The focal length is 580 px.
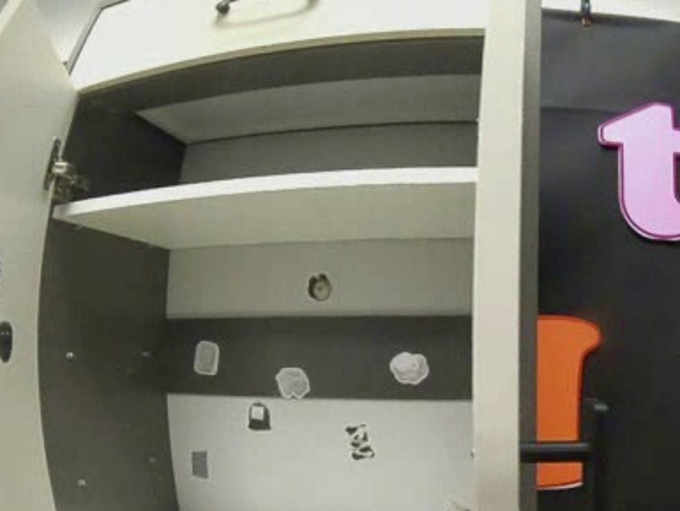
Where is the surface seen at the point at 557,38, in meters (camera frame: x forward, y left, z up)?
(0.498, -0.190, 0.253)

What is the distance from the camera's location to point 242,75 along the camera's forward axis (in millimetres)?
327

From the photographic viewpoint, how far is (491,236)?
0.092 meters

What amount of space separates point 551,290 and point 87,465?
39.3 centimetres

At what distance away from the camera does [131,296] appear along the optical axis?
421mm

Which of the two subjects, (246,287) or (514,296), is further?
(246,287)

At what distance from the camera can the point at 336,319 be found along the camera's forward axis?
414 mm

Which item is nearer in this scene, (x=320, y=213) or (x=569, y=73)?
(x=320, y=213)

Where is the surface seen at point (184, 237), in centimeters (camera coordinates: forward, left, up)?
(41.6, 11.8, 1.9)

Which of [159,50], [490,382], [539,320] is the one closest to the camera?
[490,382]

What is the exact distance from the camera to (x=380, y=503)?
38.1 centimetres

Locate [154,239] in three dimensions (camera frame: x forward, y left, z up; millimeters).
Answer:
(424, 145, 19)

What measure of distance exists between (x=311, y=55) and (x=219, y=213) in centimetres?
11.8

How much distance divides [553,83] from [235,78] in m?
0.303

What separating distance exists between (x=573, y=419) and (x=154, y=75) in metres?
0.418

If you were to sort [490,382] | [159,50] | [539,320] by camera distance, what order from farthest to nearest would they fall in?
[539,320], [159,50], [490,382]

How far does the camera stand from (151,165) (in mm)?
434

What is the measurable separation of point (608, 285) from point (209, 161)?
13.91 inches

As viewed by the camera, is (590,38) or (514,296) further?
(590,38)

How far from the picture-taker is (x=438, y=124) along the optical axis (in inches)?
16.50

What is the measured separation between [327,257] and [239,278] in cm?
7.3

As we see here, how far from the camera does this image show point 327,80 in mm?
340

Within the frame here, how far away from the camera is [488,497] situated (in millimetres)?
83
